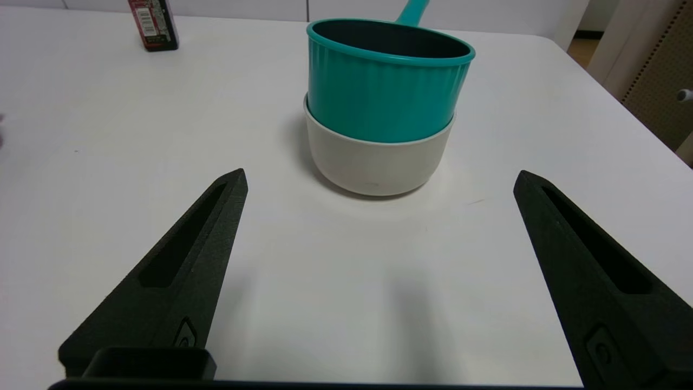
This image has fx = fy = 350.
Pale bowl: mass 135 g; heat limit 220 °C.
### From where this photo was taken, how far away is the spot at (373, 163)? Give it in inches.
9.0 inches.

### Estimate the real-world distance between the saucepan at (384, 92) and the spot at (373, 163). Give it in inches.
1.9 inches.

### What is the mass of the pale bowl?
135 g

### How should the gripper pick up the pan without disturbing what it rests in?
Grip its rim or handle and lift straight up.

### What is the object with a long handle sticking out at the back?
It looks like a small saucepan resting in a pale bowl.

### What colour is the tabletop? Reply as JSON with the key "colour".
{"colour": "white"}

